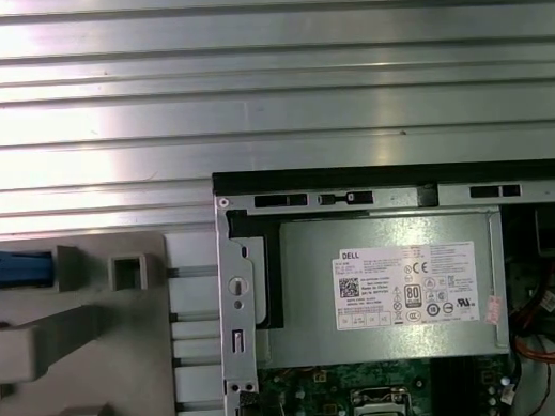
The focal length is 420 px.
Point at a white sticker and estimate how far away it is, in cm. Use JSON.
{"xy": [412, 284], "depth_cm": 22.3}
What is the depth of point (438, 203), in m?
0.216
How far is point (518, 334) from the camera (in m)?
0.331
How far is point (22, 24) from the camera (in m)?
0.382
